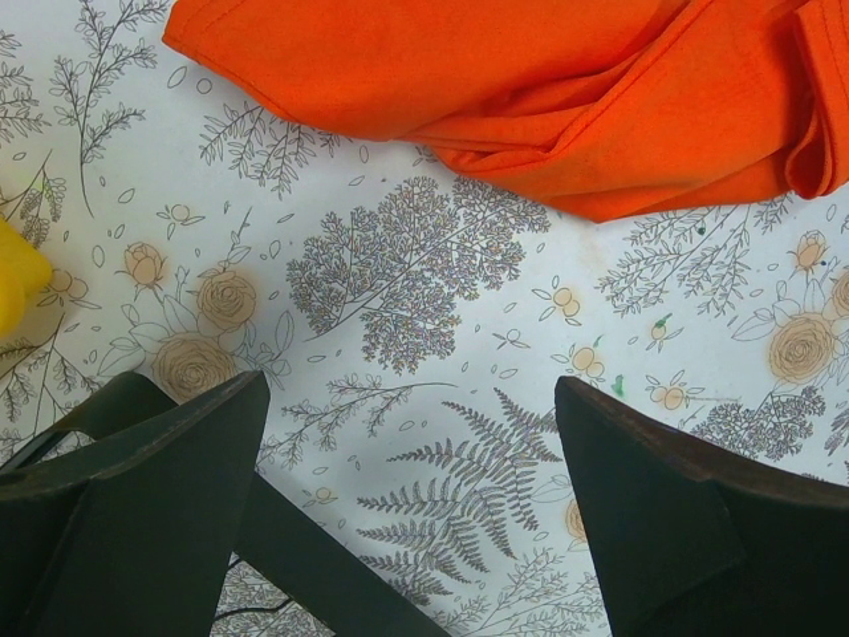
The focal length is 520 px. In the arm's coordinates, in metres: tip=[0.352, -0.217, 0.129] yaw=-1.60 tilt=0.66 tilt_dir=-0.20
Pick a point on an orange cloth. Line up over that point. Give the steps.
Orange cloth: pixel (602, 109)
Where the gripper would land: (382, 309)
Error right in the image ≈ 0.080 m
Error up in the image ≈ 0.086 m
Image right, in the arm's axes = (cos(yaw), sin(yaw)) = (cos(-1.60), sin(-1.60)) = (-0.029, -1.000)
Image up, in the arm's axes = (-sin(yaw), cos(yaw)) = (1.000, -0.029)
Move = error right * image right + error up * image up = 0.080 * (-0.029, -1.000) + 0.086 * (1.000, -0.029) = (0.084, -0.082) m
New position = tip + move = (0.352, -0.217) + (0.084, -0.082) = (0.436, -0.299) m
Distance to move = sqrt(0.084^2 + (-0.082)^2) = 0.117 m
Lined up before the move (within 0.02 m)? 0.117 >= 0.02, so no
